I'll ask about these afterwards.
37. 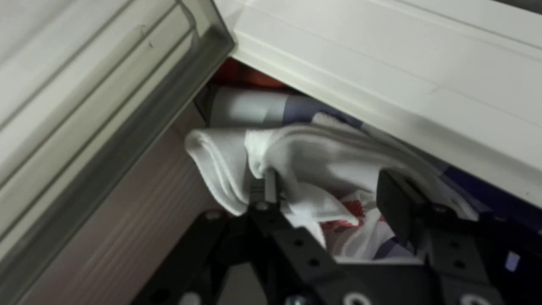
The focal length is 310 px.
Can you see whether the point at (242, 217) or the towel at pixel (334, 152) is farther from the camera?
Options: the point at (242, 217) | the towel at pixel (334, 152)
the towel at pixel (334, 152)
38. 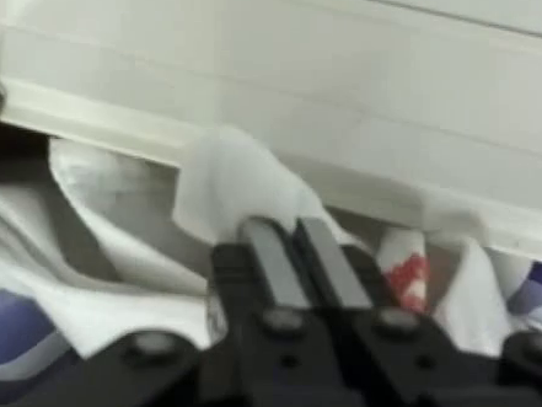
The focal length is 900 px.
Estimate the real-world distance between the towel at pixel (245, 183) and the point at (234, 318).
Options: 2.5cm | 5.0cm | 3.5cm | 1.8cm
5.0cm
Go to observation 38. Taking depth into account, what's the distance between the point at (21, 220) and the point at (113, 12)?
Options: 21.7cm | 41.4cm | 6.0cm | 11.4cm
6.0cm
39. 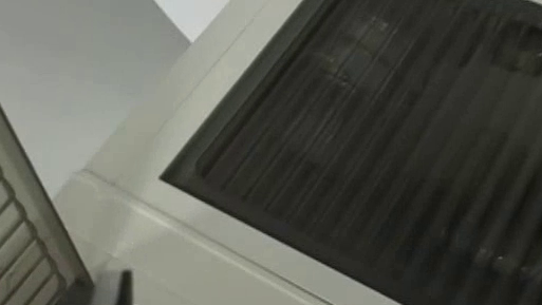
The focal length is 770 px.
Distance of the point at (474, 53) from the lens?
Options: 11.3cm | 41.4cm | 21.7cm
41.4cm
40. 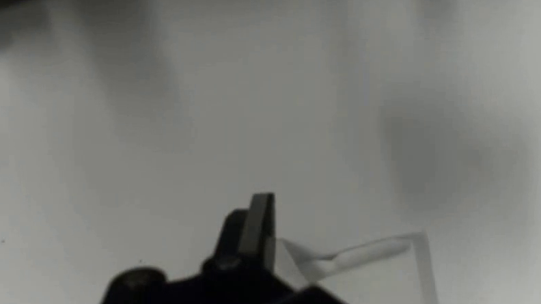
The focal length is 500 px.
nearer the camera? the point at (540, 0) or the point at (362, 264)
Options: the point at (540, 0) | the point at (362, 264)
the point at (540, 0)
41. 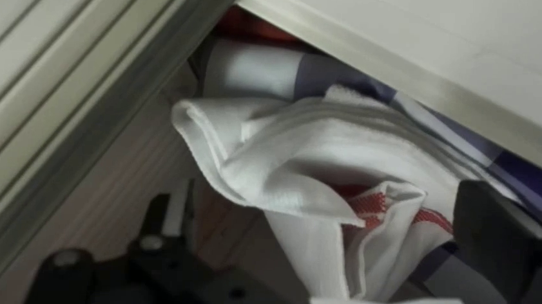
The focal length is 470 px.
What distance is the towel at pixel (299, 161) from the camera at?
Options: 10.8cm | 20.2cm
20.2cm
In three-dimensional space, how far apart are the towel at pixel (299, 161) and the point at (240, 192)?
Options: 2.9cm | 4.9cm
2.9cm
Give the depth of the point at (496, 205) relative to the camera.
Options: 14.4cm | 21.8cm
14.4cm
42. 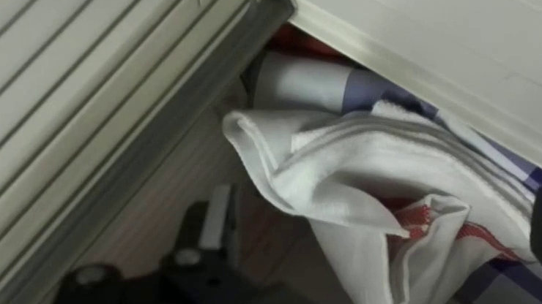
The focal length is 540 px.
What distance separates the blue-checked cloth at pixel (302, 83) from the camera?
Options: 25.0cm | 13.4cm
25.0cm
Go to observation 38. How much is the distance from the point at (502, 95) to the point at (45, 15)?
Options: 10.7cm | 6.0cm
10.7cm
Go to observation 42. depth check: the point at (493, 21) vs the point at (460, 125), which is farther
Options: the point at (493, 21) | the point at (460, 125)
the point at (460, 125)
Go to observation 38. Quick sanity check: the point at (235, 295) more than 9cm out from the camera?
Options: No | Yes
Yes
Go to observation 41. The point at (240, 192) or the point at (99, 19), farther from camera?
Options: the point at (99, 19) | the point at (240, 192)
the point at (240, 192)
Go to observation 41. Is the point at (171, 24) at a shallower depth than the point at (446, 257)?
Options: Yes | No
Yes
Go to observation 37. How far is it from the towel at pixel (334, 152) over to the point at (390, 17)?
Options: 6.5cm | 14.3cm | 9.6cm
6.5cm
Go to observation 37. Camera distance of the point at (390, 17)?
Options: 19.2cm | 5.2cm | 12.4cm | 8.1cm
12.4cm
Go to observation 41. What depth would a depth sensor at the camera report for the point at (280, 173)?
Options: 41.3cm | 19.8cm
19.8cm
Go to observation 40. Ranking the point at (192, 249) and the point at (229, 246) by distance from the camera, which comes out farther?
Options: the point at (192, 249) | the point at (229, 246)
the point at (192, 249)
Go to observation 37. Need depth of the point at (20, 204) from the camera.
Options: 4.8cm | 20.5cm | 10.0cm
10.0cm
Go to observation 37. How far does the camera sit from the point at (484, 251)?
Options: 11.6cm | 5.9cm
11.6cm
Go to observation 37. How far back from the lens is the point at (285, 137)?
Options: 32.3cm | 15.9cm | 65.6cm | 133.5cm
15.9cm
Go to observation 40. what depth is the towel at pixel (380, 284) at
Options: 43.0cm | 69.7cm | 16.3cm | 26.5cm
26.5cm
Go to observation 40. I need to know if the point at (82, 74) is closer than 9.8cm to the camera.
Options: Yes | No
No
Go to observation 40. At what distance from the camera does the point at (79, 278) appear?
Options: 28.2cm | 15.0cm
28.2cm
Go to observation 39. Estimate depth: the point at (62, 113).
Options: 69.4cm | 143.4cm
69.4cm
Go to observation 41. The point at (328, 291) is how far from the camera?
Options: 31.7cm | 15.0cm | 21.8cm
21.8cm
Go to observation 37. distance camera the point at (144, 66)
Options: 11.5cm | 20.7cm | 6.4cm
11.5cm
